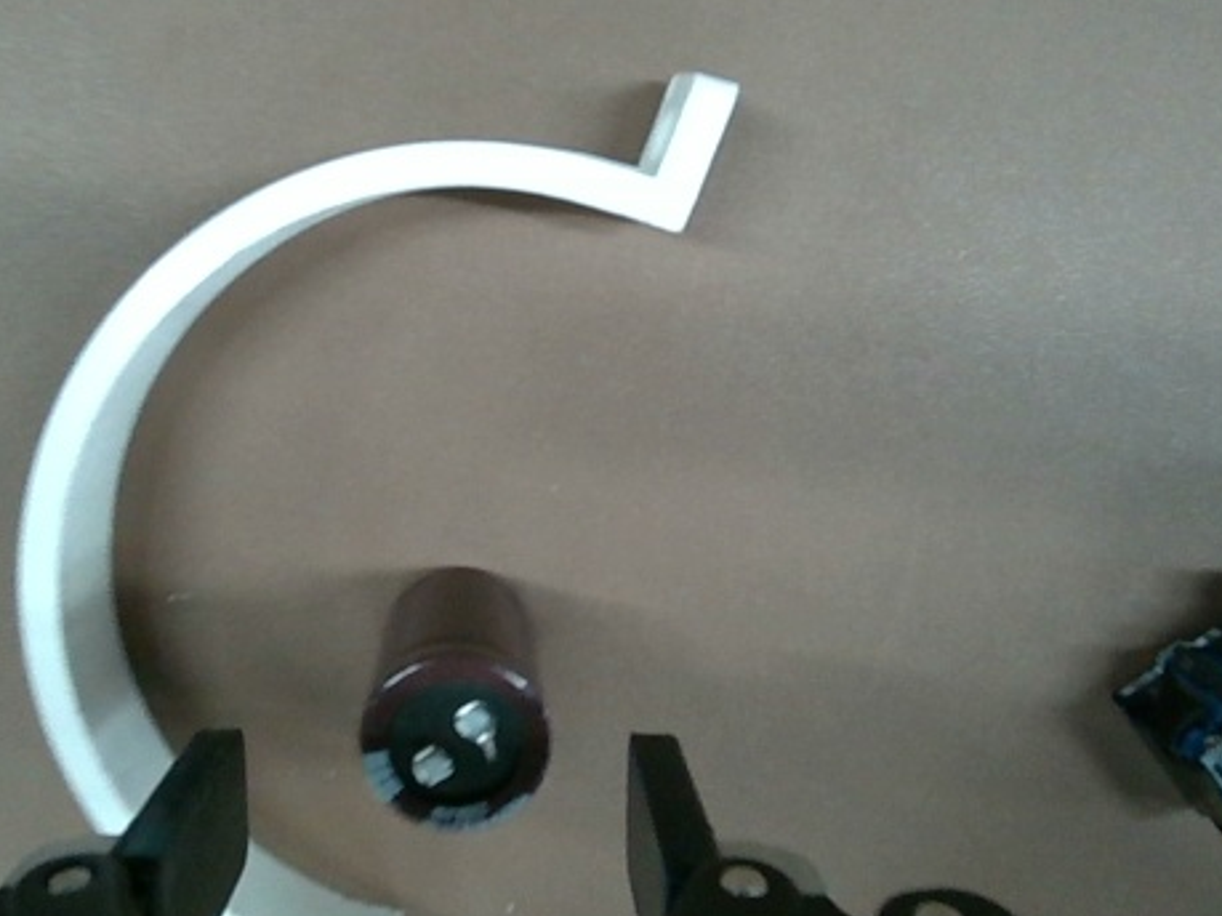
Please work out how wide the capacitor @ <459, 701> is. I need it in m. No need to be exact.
0.03
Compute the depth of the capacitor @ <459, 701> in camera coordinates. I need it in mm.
153
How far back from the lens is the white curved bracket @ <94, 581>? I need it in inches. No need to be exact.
7
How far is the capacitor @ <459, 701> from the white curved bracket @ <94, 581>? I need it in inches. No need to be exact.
3
